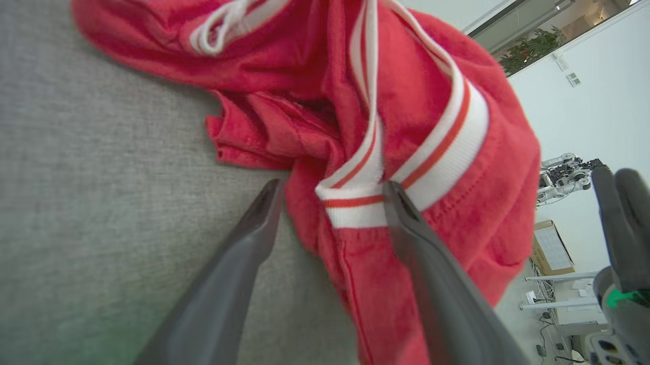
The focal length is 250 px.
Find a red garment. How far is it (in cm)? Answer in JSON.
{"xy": [366, 97], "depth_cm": 9.5}
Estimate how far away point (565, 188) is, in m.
2.069
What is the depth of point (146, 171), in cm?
8.9
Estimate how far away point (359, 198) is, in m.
0.102
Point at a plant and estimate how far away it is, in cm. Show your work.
Pixel: (529, 49)
Edges: (524, 36), (537, 59)
Size in pixels = sqrt((537 - 524)^2 + (59 - 36)^2) = 26 px
Actual size: about 32.5 cm
Distance = focal length * actual size / size in pixels = 250 * 32.5 / 26 = 312.5 cm
